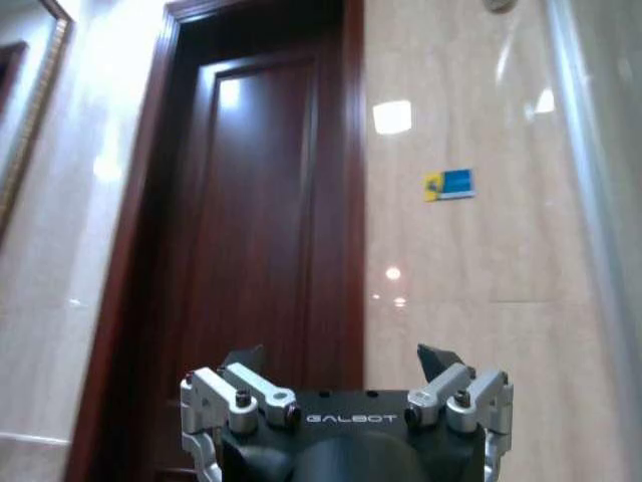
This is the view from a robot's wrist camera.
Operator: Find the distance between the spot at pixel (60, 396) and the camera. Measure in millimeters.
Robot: The camera is 946 millimeters from the spot at pixel (60, 396).
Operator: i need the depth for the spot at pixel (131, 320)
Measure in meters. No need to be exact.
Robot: I'd estimate 1.00 meters.
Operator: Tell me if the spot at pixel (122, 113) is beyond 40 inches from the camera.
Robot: Yes.
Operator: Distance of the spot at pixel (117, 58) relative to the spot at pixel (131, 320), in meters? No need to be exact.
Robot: The distance is about 0.82 meters.
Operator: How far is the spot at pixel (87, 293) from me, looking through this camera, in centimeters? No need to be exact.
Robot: It's about 103 centimeters away.
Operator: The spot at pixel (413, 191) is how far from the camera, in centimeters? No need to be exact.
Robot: Its depth is about 88 centimeters.
